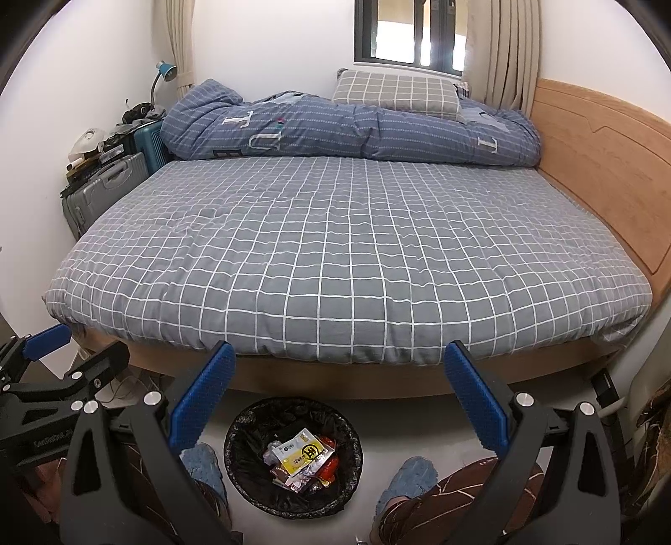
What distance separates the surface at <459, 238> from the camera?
The distance from the camera to the surface at <459, 238> is 0.54 meters.
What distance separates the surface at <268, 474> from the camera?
The distance from the camera to the surface at <268, 474> is 0.50 meters.
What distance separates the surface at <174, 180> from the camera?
The distance from the camera to the surface at <174, 180> is 0.86 meters.
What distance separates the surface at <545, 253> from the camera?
The distance from the camera to the surface at <545, 253> is 0.49 meters.
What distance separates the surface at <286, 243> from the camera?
The distance from the camera to the surface at <286, 243> is 0.51 meters.
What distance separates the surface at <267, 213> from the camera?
The distance from the camera to the surface at <267, 213> is 0.60 meters.
